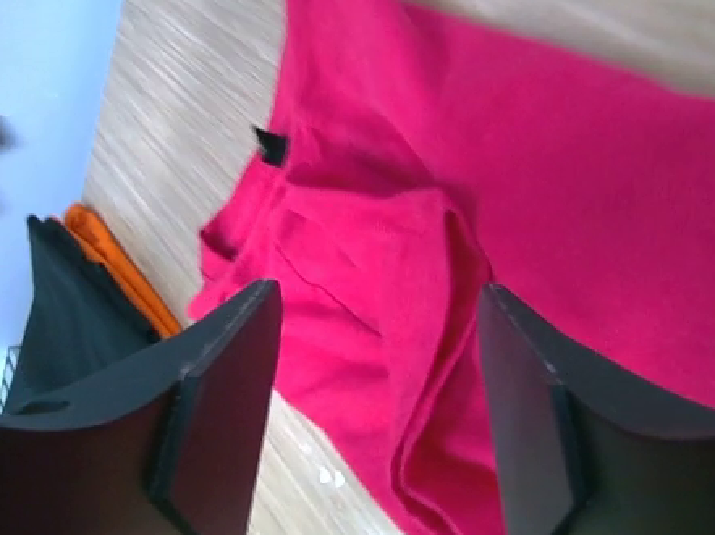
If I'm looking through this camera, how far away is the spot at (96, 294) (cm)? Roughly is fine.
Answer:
42 cm
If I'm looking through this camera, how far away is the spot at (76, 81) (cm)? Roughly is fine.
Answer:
53 cm
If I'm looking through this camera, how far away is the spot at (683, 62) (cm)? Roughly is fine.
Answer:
18 cm
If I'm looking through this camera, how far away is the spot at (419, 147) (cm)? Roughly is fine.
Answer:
21 cm
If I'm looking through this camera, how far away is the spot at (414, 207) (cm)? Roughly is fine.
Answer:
21 cm
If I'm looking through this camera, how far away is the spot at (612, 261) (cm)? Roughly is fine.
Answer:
19 cm
